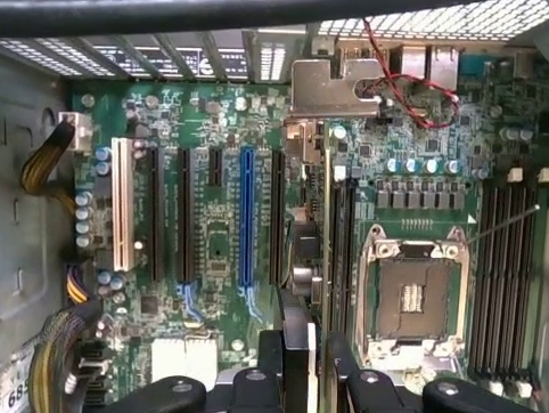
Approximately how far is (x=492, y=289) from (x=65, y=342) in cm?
27.1

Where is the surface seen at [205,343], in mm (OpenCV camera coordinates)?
(-47, 94, 303)

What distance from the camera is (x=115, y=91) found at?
0.29 metres

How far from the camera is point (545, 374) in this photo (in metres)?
0.30

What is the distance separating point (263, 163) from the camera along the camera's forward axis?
0.30m

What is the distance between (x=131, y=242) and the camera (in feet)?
0.97

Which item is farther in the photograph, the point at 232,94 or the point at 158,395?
the point at 232,94

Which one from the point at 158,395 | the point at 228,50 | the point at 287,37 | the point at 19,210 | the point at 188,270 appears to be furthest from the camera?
the point at 188,270

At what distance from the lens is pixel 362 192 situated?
303 mm

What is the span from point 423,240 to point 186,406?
0.24 metres

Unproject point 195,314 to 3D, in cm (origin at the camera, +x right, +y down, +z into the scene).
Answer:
(-5.3, 7.2, 29.4)

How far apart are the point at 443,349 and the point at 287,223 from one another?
5.54 inches

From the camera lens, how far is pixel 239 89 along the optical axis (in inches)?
11.72

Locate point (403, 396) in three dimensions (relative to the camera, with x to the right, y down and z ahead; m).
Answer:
(0.032, 0.047, 0.108)

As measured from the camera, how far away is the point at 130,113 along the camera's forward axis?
0.29 m

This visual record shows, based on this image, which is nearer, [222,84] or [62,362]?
[62,362]

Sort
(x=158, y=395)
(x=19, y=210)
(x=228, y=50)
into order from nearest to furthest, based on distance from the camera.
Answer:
(x=158, y=395), (x=228, y=50), (x=19, y=210)

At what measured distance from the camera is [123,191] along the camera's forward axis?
287 mm

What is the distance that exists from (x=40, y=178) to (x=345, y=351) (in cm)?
18.4

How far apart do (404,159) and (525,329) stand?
15.0 centimetres

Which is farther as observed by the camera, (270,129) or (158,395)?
(270,129)

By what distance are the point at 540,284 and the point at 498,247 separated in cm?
4.5

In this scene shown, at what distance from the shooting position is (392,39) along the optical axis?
0.26 m
